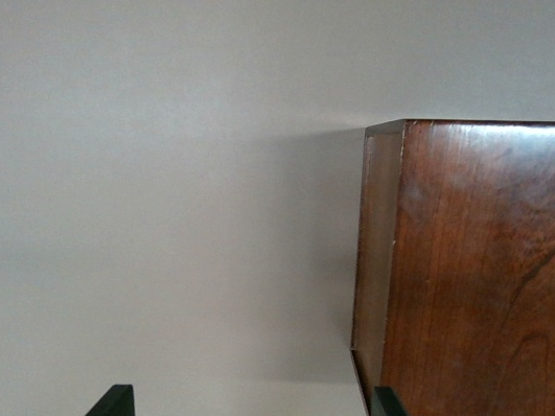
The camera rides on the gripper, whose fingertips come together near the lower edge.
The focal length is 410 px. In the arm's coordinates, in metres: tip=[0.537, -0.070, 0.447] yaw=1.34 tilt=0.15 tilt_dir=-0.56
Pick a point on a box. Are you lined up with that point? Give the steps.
Box: at (484, 283)
Where the gripper would land: (285, 228)
Offset right in the image ≈ 0.201 m
Offset up in the image ≈ -0.023 m
Image right, in the arm's axes = (cos(yaw), sin(yaw)) = (cos(1.34), sin(1.34)) = (0.229, 0.973)
Image up, in the arm's axes = (-sin(yaw), cos(yaw)) = (-0.973, 0.229)
Move = offset right × image right + offset up × image up = 0.201 × (0.229, 0.973) + (-0.023) × (-0.973, 0.229) = (0.068, 0.190) m
Goal = tip + move = (0.537, -0.070) + (0.068, 0.190) = (0.605, 0.120) m
Length of the move = √(0.068² + 0.190²) = 0.202 m
Lined up (within 0.02 m)? 0.202 ≥ 0.02, so no
